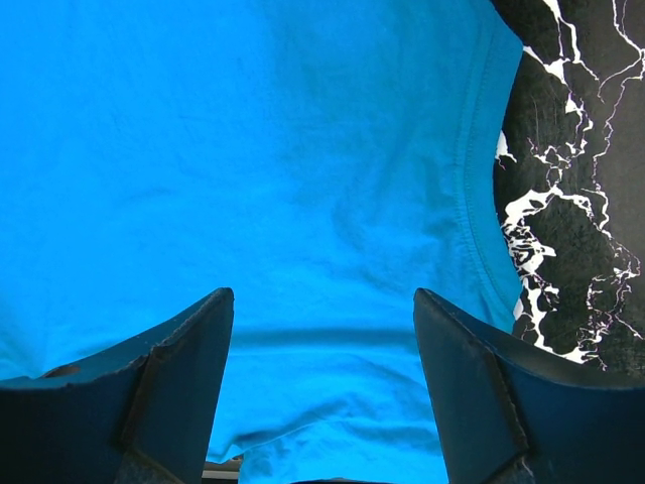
Depth estimate for point [35, 326], please. Tell me briefly.
Maybe 14.9 inches.
Okay, point [105, 392] versus point [123, 61]: which one's closer to the camera? Tell me briefly.
point [105, 392]
quick q: point [604, 238] farther from cam than point [326, 469]? Reply YES or NO.
NO
Which is closest to the camera between point [491, 245] and point [209, 312]? Tell me briefly.
Point [209, 312], it seems.
